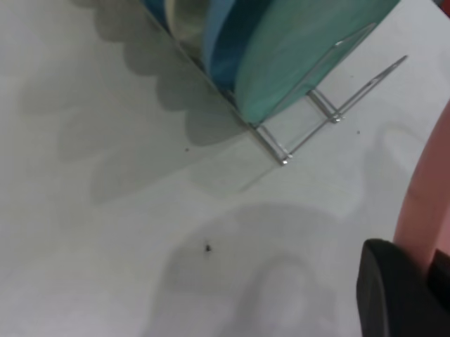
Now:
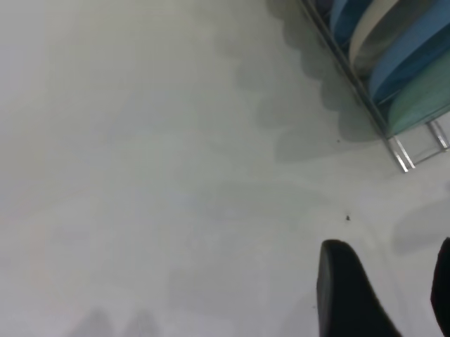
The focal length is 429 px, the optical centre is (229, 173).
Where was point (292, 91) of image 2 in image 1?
[113, 99]
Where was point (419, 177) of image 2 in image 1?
[304, 166]
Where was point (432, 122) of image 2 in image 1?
[314, 91]
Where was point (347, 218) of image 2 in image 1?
[208, 249]
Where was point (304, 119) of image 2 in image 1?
[135, 132]
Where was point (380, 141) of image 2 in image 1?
[247, 133]
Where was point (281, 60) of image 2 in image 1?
[93, 61]
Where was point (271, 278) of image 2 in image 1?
out of view
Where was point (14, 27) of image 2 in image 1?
out of view
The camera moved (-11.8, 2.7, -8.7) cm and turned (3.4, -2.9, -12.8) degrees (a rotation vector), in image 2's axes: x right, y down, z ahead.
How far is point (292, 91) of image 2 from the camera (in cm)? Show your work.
Same point in image 1: (113, 99)
Lens distortion: small
Corrected for the turn = (113, 99) rotated by (-3.4, 2.9, 12.8) degrees = (153, 105)
Disparity in x = 153 - 292 = -139 px
Pixels from centre = 153 - 229 = -76 px
Depth = (focal length · move right - pixels from centre · move ahead) / disparity = (429 · (-11.8) - (-76) · (-8.7)) / (-139) = (-5062.2 - 661.2) / (-139) = -5723.4 / (-139) = 41.2 cm
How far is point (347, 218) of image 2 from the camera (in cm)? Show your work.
Same point in image 1: (208, 249)
Lens distortion: small
Corrected for the turn = (208, 249) rotated by (-3.4, 2.9, 12.8) degrees = (210, 271)
Disparity in x = 210 - 347 = -137 px
Pixels from centre = 210 - 229 = -19 px
Depth = (focal length · move right - pixels from centre · move ahead) / disparity = (429 · (-11.8) - (-19) · (-8.7)) / (-137) = (-5062.2 - 165.3) / (-137) = -5227.5 / (-137) = 38.2 cm
